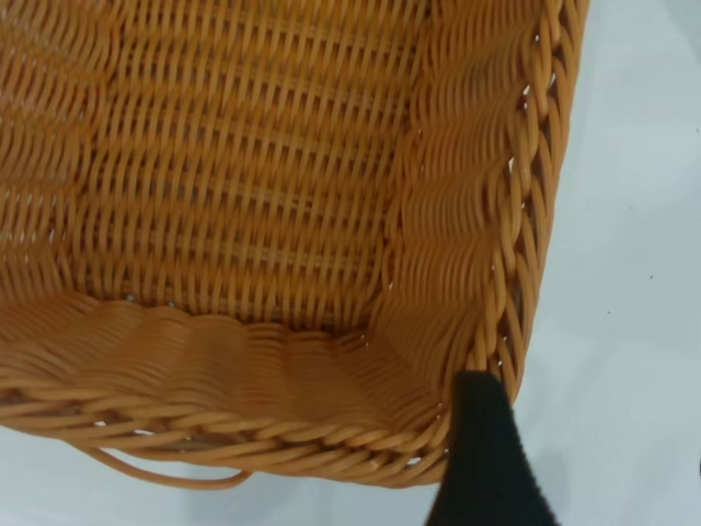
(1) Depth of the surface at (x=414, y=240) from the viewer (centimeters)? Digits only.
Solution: 26.0
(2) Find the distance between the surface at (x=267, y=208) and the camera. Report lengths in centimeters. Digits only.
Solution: 27.3
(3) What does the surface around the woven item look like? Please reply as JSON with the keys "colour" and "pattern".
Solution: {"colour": "white", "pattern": "mostly plain with a few small dark specks"}
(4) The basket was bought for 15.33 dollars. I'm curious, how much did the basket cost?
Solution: The basket cost 15.33 dollars.
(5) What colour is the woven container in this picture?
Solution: It is an orangey brown.
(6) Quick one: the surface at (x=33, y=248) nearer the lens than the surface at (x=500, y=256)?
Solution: no
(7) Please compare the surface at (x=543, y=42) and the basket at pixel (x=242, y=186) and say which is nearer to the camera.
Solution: surface at (x=543, y=42)
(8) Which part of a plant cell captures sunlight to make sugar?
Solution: The chloroplast
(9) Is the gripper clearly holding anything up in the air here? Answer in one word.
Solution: No
